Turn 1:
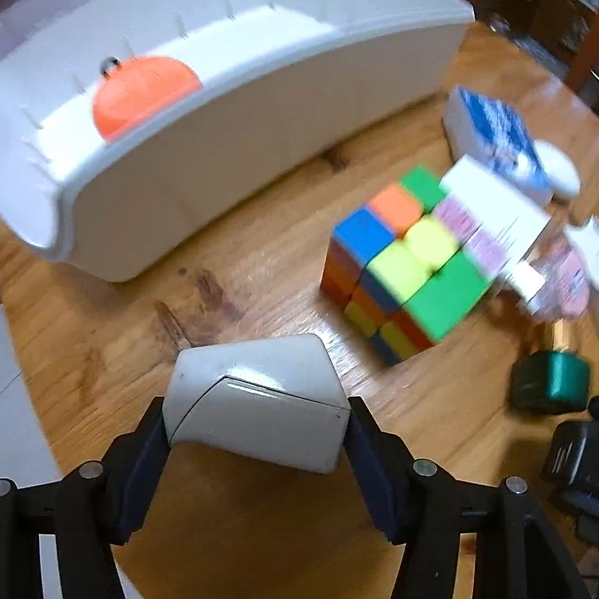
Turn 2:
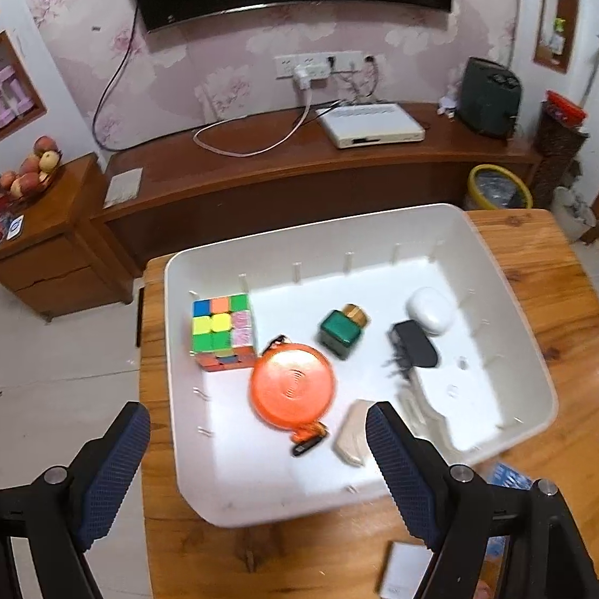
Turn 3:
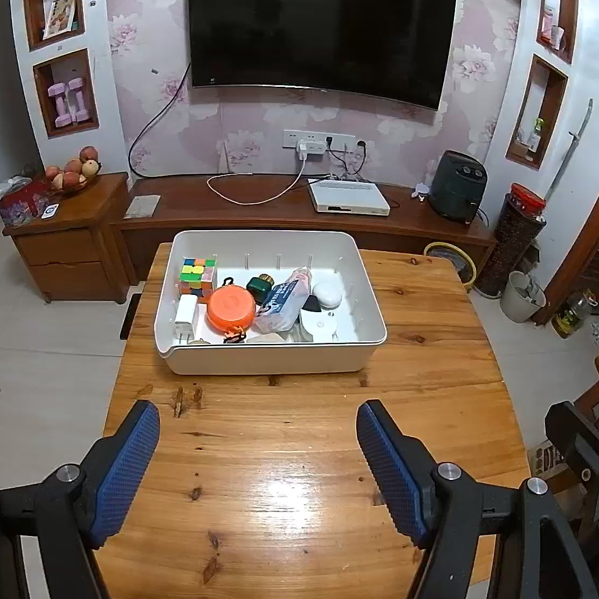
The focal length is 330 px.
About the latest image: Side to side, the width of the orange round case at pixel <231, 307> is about 3.1 inches.
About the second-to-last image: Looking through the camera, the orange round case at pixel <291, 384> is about 10.8 inches away.
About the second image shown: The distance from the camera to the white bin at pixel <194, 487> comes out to 9.0 inches.
